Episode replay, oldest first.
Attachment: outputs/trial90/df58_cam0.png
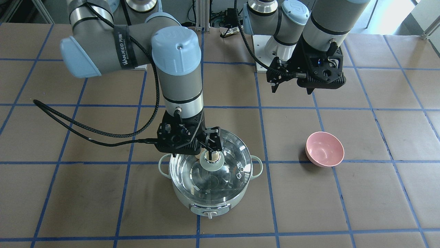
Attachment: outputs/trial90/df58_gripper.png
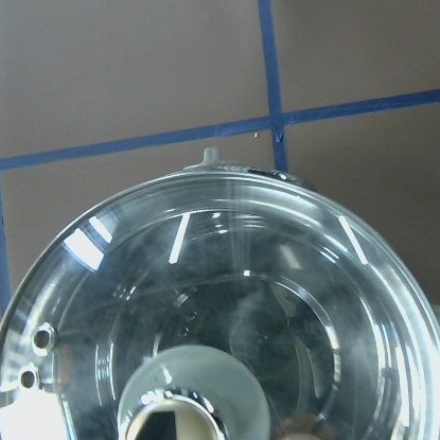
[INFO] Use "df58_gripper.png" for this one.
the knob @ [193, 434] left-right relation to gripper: left
